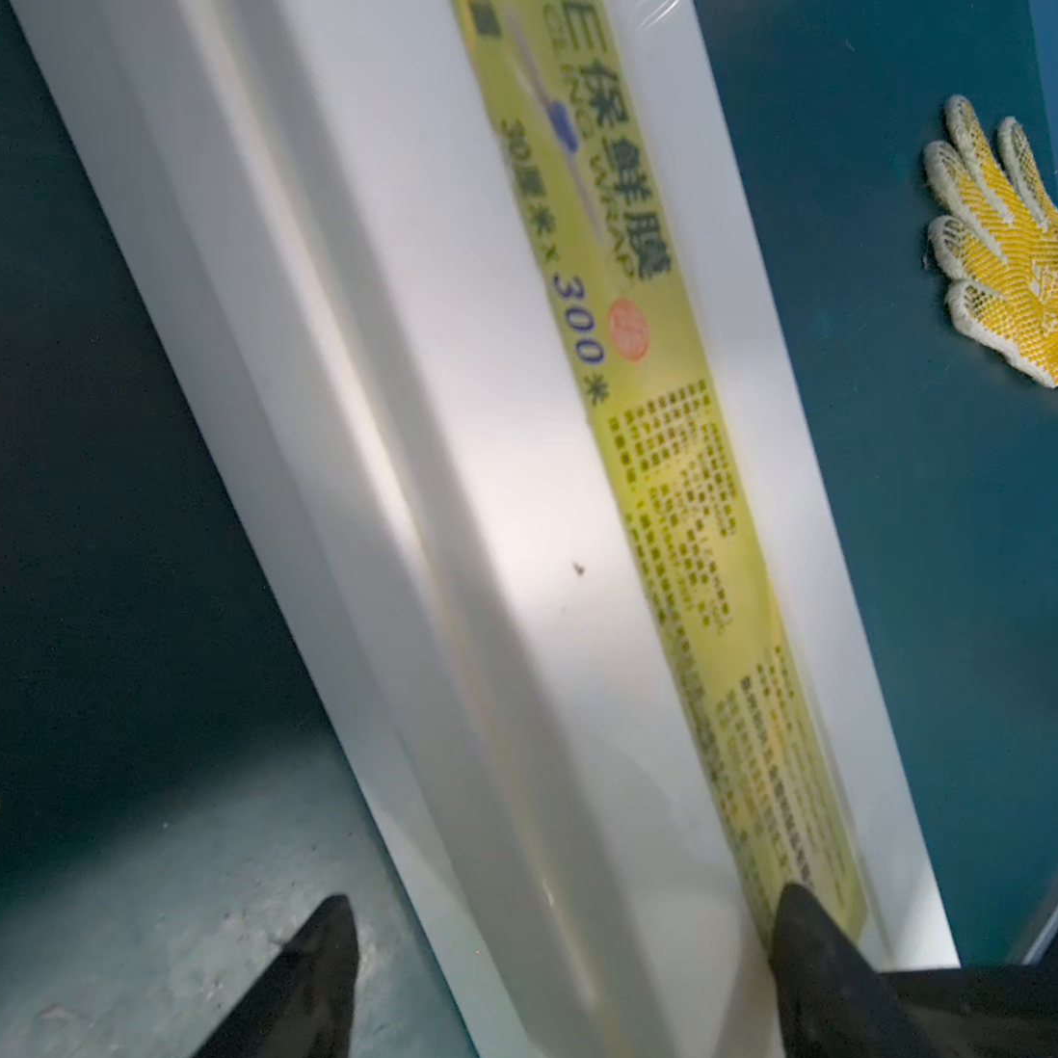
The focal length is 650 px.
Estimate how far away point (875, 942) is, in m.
0.114
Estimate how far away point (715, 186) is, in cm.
10.6
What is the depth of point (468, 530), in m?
0.071
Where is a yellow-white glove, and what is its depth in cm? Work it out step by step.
Position in the image: (1007, 251)
Opposite edges: (952, 97), (1049, 385)
Span in pixels = √((1049 − 952)² + (385 − 97)²) = 304 px
True span ≈ 16.5 cm
Distance from the camera = focal length × true span / span in pixels = 650 × 16.5 / 304 = 35.3 cm
